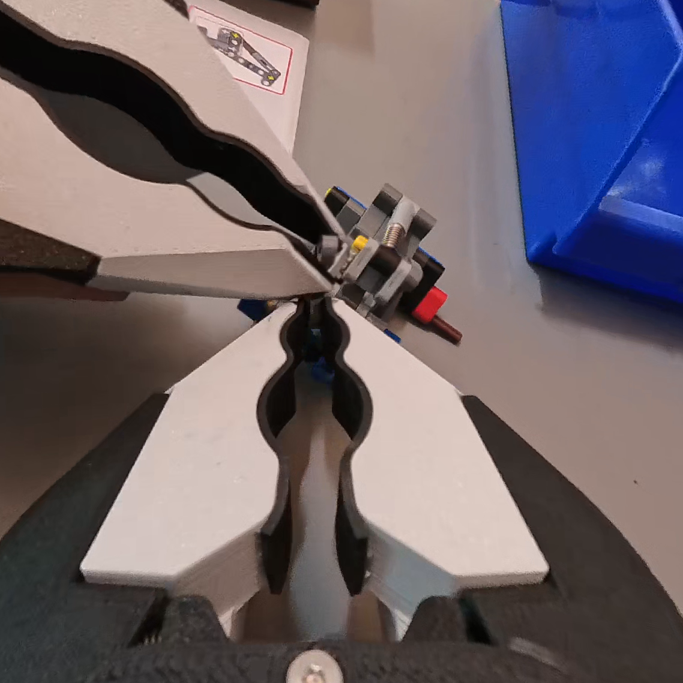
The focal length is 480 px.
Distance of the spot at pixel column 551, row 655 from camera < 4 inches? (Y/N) Y
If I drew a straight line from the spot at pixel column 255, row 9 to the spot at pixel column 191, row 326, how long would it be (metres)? 0.226 metres
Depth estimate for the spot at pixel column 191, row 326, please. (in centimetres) 18.0 centimetres
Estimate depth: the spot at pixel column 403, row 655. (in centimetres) 5.2 centimetres
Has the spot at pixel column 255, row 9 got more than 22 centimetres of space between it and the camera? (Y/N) Y
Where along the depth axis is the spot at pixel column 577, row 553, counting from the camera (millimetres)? 68 millimetres
